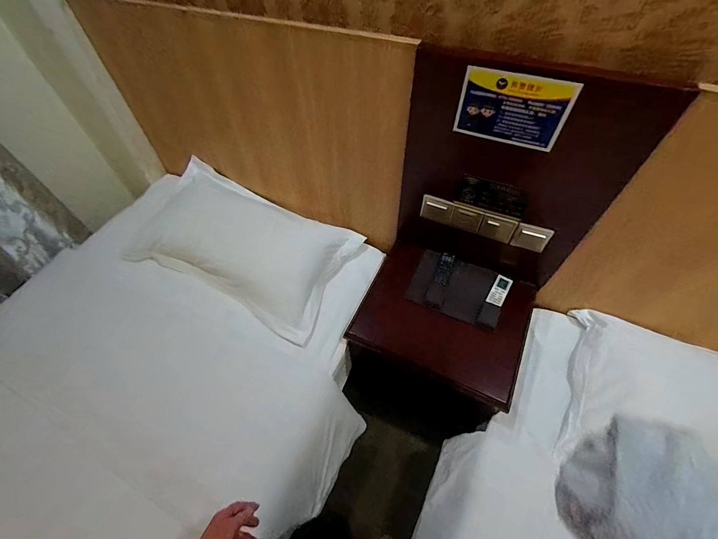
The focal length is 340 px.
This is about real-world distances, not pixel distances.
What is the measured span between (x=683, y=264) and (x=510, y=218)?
0.447m

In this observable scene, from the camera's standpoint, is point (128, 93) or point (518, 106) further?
point (128, 93)

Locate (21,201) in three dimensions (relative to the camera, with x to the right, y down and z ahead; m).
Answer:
(-1.077, -0.216, 1.053)

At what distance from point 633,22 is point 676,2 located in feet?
0.171

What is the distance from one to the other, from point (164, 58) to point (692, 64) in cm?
129.4

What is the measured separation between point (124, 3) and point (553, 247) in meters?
1.368

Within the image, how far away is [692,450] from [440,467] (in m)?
0.782

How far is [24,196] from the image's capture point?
1038mm

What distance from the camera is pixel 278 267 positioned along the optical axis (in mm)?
1133

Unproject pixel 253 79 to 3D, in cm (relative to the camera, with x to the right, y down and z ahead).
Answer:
(-31.8, -57.2, 101.1)

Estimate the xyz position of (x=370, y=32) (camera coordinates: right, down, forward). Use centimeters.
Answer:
(2.3, -51.2, 72.7)

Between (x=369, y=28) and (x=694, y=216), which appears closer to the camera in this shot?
(x=369, y=28)

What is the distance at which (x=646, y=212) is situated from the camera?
2.736ft

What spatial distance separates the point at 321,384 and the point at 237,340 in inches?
11.33

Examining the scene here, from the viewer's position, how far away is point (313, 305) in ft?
3.497

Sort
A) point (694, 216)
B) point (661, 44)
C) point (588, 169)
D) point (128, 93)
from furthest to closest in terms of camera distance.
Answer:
point (128, 93)
point (588, 169)
point (694, 216)
point (661, 44)

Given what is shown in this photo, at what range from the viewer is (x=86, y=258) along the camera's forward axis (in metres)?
1.138

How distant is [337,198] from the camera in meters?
1.181

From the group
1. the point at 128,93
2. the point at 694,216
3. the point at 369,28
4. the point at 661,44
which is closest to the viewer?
the point at 661,44

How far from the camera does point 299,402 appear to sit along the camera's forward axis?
0.972 meters

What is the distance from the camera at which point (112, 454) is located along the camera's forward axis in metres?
0.989

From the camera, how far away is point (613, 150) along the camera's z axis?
0.864 m

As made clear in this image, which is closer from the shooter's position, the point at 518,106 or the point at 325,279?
the point at 518,106
